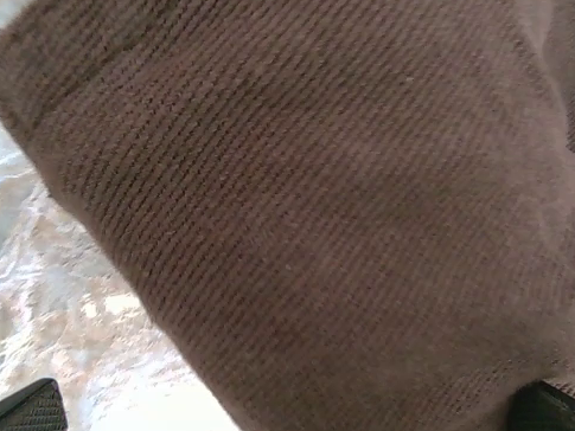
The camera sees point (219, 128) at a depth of 6.6 cm.
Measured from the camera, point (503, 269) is 7.5 cm away.
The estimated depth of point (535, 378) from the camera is 8.3 cm.
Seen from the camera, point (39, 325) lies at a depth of 12.2 cm.
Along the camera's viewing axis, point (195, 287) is 6.9 cm out.
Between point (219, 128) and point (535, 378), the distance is 7.1 cm.
